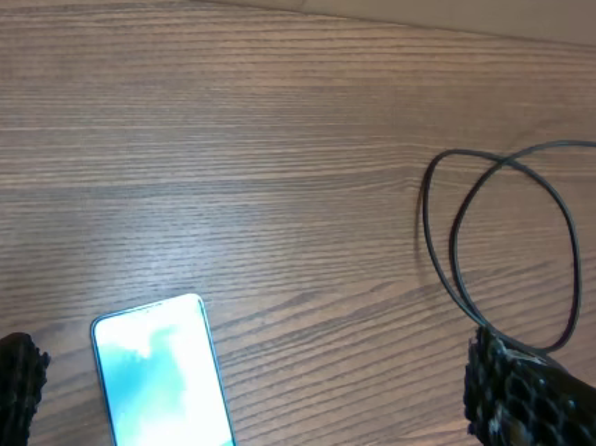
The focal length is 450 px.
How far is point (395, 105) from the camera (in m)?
0.434
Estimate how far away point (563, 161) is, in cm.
49.3
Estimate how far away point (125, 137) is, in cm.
33.9
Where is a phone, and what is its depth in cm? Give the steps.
Position in the image: (154, 351)
Edge pixels: (105, 393), (218, 367)
Apparent span = √((218 − 105)² + (393 − 367)²) = 116 px
Actual span ≈ 7.5 cm
Distance = focal length × actual span / apparent span = 450 × 7.5 / 116 = 29.1 cm
